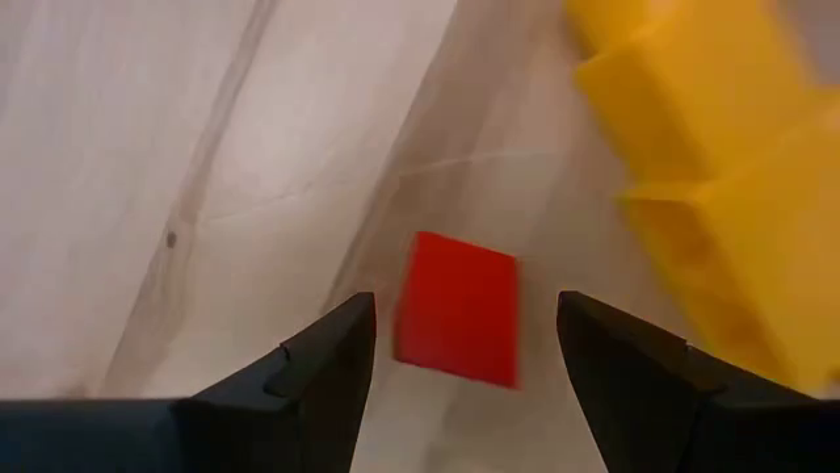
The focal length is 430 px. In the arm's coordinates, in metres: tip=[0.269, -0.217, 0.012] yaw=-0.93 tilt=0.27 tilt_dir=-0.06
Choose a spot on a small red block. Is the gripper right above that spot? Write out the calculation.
Small red block: at (458, 310)
Spot straight below the gripper: (462, 315)
Offset right in the picture: about -0.001 m
Offset up in the picture: about 0.001 m
Picture right, in the arm's axes = (cos(yaw), sin(yaw)) = (cos(-0.93), sin(-0.93)) = (0.598, -0.802)
Picture up, in the arm's axes = (-sin(yaw), cos(yaw)) = (0.802, 0.598)
Move = offset right * picture right + offset up * picture up = -0.001 * (0.598, -0.802) + 0.001 * (0.802, 0.598) = (0.000, 0.001) m
New position = tip + move = (0.269, -0.217) + (0.000, 0.001) = (0.269, -0.216) m
Length of the move = sqrt(0.000^2 + 0.001^2) = 0.001 m
Lined up (within 0.02 m)? 0.001 < 0.02, so yes
